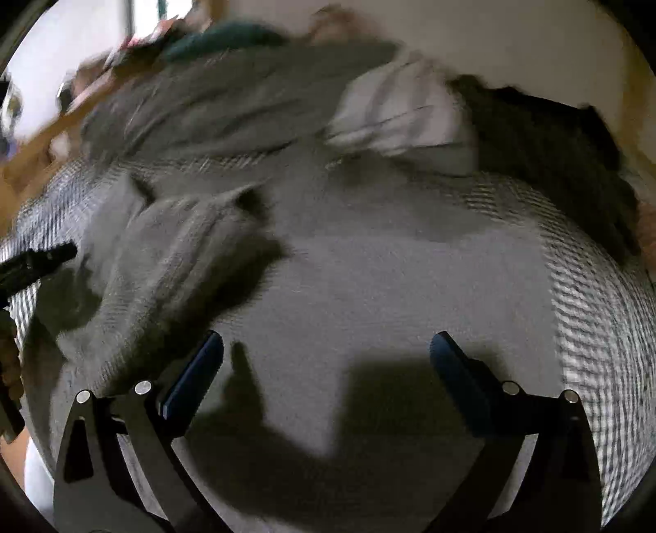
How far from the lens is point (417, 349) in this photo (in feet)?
0.499

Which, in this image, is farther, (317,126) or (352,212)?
(317,126)

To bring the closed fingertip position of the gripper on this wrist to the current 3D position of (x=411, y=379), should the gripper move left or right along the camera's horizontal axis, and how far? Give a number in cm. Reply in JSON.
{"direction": "right", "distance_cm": 5.1}

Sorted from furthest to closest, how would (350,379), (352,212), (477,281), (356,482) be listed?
(352,212) → (477,281) → (350,379) → (356,482)

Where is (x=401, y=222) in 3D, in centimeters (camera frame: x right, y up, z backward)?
(7.1, 4.3, -23.6)

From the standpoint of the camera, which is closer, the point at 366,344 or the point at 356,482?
the point at 356,482

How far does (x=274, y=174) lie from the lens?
28.3 cm

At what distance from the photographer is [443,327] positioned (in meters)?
0.162

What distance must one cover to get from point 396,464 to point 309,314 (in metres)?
0.115

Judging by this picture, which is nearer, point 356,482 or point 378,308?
point 356,482

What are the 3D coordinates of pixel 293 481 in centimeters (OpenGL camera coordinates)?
(-1.9, -12.0, -10.2)

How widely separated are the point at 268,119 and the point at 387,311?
13.61 inches

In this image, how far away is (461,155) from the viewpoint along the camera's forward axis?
1.035 feet

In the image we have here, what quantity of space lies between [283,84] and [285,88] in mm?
16

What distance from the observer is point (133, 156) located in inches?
15.88

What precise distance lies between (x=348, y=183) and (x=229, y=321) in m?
0.192

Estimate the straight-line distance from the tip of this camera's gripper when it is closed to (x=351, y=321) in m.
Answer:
0.041

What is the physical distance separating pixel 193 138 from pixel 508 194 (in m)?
0.536

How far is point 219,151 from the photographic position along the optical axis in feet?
1.246

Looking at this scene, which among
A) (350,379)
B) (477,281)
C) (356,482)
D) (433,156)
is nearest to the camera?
(356,482)

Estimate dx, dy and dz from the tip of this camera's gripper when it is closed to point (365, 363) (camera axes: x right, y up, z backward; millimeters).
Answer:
(22, -24, -20)

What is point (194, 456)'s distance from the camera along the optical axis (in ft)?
0.353

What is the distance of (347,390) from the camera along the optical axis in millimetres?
139

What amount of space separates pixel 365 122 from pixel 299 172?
14.4cm

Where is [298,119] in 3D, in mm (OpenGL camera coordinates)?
(-45, 227, -340)

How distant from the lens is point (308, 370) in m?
0.149

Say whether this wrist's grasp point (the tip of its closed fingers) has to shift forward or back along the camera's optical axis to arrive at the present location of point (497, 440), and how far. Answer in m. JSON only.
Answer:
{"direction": "back", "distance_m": 0.081}
